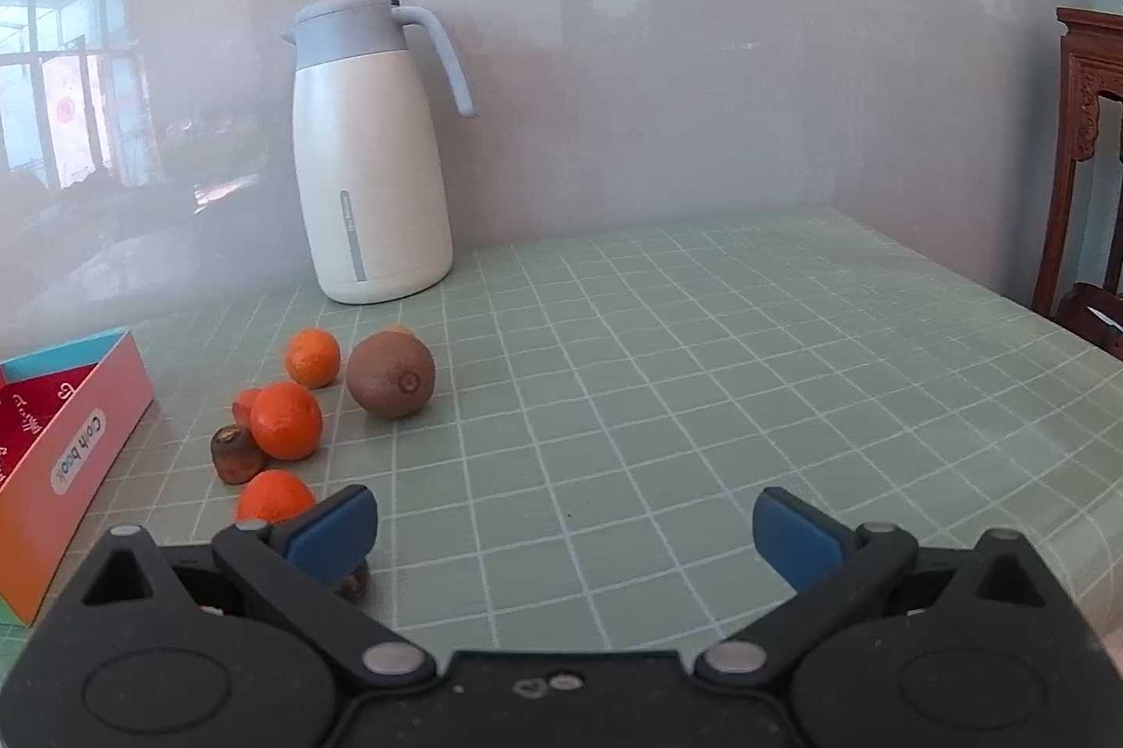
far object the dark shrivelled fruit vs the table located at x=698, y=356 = the table
